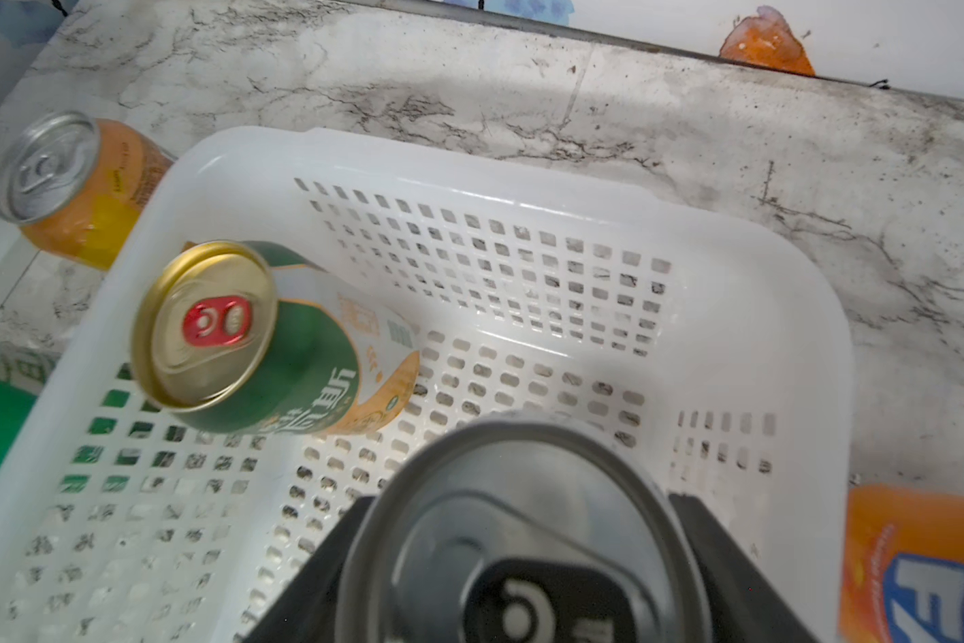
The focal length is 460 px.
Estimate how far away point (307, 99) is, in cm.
34.2
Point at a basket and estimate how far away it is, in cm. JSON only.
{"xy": [595, 302], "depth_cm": 19.4}
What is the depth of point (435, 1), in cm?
35.5
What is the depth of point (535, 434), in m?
0.087
